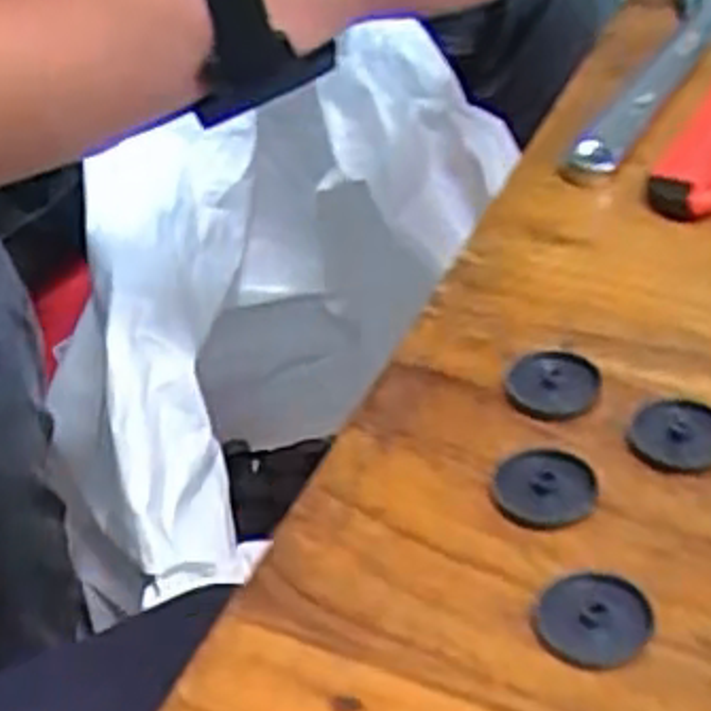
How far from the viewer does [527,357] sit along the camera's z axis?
16.66 inches

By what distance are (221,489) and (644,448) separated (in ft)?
1.084

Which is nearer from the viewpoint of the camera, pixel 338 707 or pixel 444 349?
pixel 338 707

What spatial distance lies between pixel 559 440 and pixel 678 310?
83mm

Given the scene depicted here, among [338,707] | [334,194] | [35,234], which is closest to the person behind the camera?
[338,707]

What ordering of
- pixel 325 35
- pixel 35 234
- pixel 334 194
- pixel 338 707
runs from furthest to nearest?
pixel 35 234
pixel 334 194
pixel 325 35
pixel 338 707

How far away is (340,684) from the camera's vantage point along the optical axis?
0.324 m

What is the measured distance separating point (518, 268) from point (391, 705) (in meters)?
0.207

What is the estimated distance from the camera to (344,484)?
0.382 meters

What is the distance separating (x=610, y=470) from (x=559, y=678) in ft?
0.280

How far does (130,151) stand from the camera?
0.743 meters

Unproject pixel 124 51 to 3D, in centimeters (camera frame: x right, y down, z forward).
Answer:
(-8.7, -11.2, 45.9)

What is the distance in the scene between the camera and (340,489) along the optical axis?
0.381 m

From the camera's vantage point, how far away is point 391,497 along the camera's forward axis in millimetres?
376

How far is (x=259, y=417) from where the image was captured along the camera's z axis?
98.7cm

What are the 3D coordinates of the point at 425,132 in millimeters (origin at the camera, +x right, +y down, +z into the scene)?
(38, -120, 672)

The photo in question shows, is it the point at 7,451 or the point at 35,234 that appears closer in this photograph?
the point at 7,451

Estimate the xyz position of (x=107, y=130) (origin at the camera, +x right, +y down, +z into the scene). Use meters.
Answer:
(-0.103, -0.092, 0.507)

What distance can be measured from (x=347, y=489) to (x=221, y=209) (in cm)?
40.7

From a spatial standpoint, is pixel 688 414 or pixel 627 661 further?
pixel 688 414

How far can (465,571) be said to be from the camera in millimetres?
353

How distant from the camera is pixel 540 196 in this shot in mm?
511

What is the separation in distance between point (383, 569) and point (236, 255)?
1.391 ft
